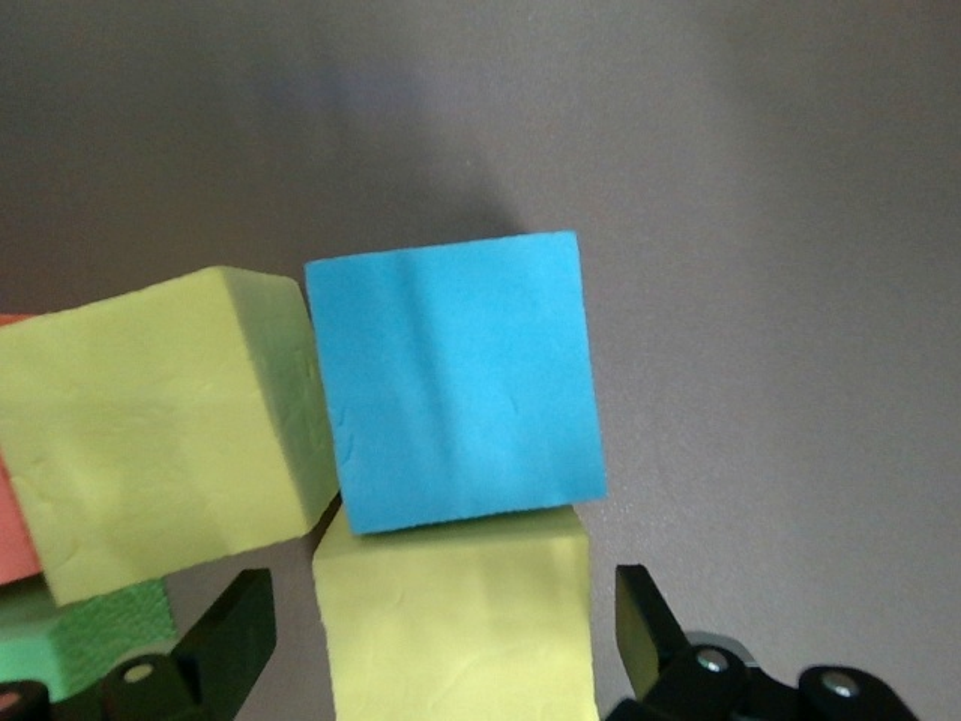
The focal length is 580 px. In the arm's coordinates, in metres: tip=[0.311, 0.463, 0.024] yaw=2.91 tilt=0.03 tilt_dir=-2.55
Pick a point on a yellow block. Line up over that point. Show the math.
Yellow block: pixel (458, 622)
Going straight down, the gripper lands at: (445, 574)
Offset right in the image ≈ 0.004 m
Offset up in the image ≈ 0.004 m
Image right, in the arm's axes = (cos(yaw), sin(yaw)) = (cos(2.91), sin(2.91)) = (-0.973, 0.230)
Image up, in the arm's axes = (-sin(yaw), cos(yaw)) = (-0.230, -0.973)
Move = offset right × image right + offset up × image up = 0.004 × (-0.973, 0.230) + 0.004 × (-0.230, -0.973) = (-0.005, -0.003) m
Goal = tip + move = (0.311, 0.463) + (-0.005, -0.003) = (0.306, 0.460) m
Distance to move = √((-0.005)² + (-0.003)²) = 0.006 m
Already lined up (within 0.02 m)? 0.006 < 0.02, so yes
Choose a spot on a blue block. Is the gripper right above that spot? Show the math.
Blue block: pixel (455, 359)
Going straight down, the gripper lands at: (445, 574)
Offset right in the image ≈ 0.004 m
Offset up in the image ≈ 0.064 m
Image right, in the arm's axes = (cos(yaw), sin(yaw)) = (cos(2.91), sin(2.91)) = (-0.973, 0.230)
Image up, in the arm's axes = (-sin(yaw), cos(yaw)) = (-0.230, -0.973)
Move = offset right × image right + offset up × image up = 0.004 × (-0.973, 0.230) + 0.064 × (-0.230, -0.973) = (-0.019, -0.061) m
Goal = tip + move = (0.311, 0.463) + (-0.019, -0.061) = (0.292, 0.402) m
Distance to move = √((-0.019)² + (-0.061)²) = 0.064 m
Lined up (within 0.02 m)? 0.064 ≥ 0.02, so no
